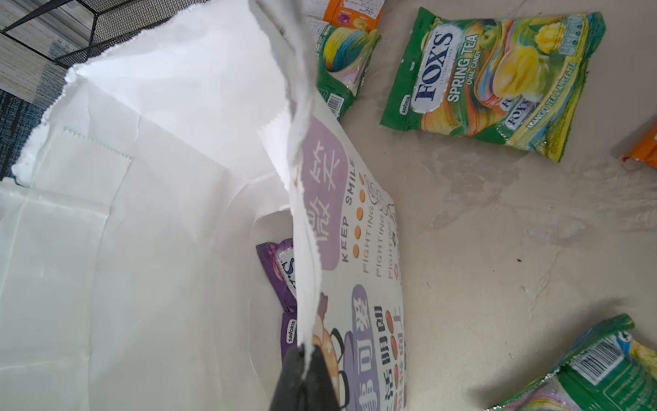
Question: Please tell me the depth of pixel [186, 94] as seen from the camera.
Answer: 16.2 centimetres.

Question: Depth to pixel [7, 231], please.
Answer: 13.9 centimetres.

Question: Work out how far pixel [328, 387] is from the camera's viewpoint.
Answer: 7.8 centimetres.

Question: how far apart pixel [35, 241] and pixel [494, 248]
Answer: 33.9 centimetres.

Question: Along the viewing direction, how far away is pixel [444, 61]?
Answer: 33.1 centimetres.

Question: Could you estimate how far pixel [494, 248] is from the camera?
Answer: 30.3 centimetres.

Question: From the camera's point of view, which is nearer: pixel [35, 241] or pixel [340, 69]?
Answer: Pixel [35, 241].

Question: I'd like to know the distance between pixel [328, 387] and pixel [7, 231].
Answer: 17.0 centimetres.

